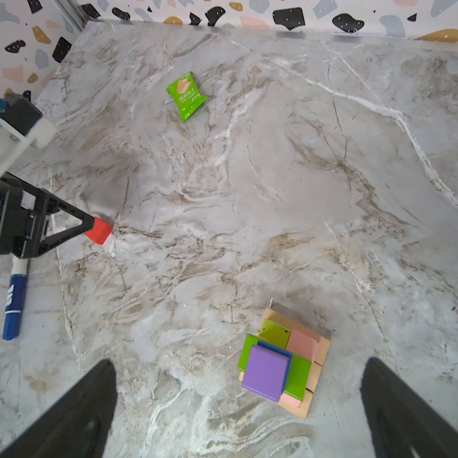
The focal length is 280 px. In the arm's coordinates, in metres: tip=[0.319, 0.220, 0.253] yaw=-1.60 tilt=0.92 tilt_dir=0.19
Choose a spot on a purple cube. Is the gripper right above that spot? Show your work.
Purple cube: at (265, 372)
Spot straight below the gripper: (283, 359)
Offset right in the picture ≈ -0.014 m
Offset up in the picture ≈ -0.008 m
Picture right, in the arm's axes = (cos(yaw), sin(yaw)) = (cos(-1.60), sin(-1.60)) = (-0.029, -1.000)
Picture up, in the arm's axes = (-sin(yaw), cos(yaw)) = (1.000, -0.029)
Move = offset right * picture right + offset up * picture up = -0.014 * (-0.029, -1.000) + (-0.008) * (1.000, -0.029) = (-0.008, 0.014) m
Goal = tip + move = (0.319, 0.220) + (-0.008, 0.014) = (0.311, 0.234) m
Length of the move = sqrt((-0.008)^2 + 0.014^2) = 0.016 m
Lined up (within 0.02 m)? 0.016 < 0.02, so yes
